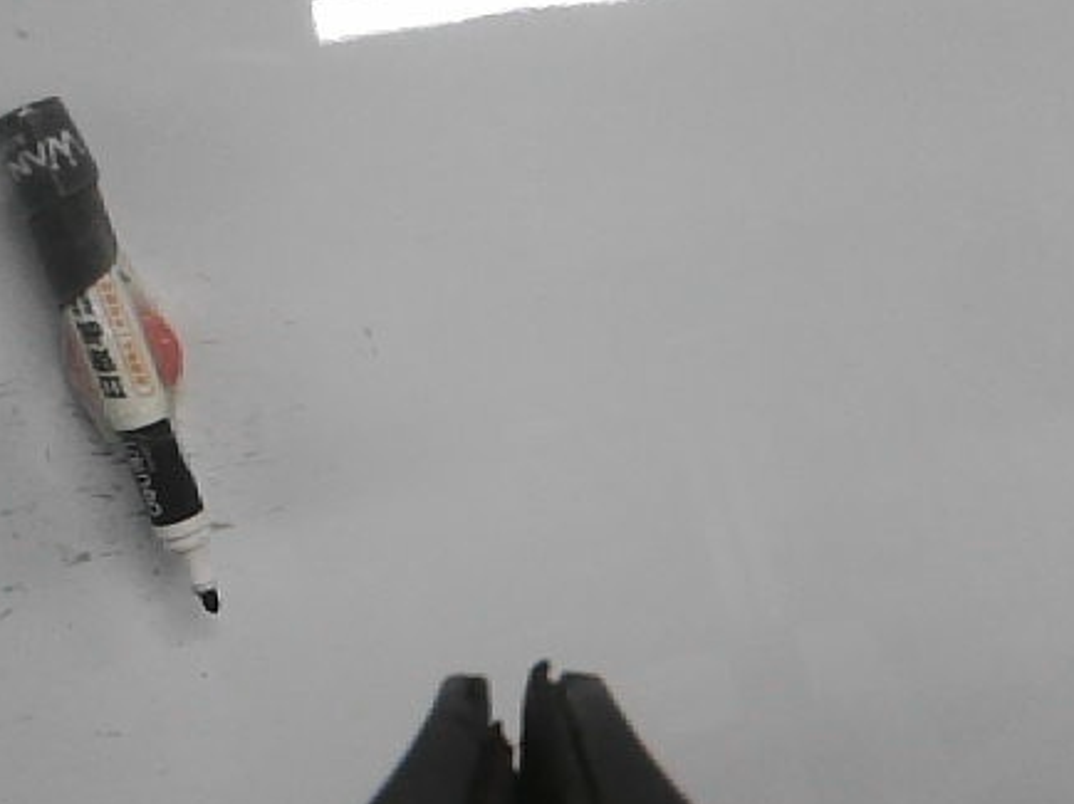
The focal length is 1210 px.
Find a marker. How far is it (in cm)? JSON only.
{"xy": [122, 350], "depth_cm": 30.8}
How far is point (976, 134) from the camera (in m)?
0.37
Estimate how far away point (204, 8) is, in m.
0.31
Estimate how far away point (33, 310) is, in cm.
32.6
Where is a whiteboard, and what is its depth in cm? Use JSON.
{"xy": [733, 345], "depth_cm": 37.2}
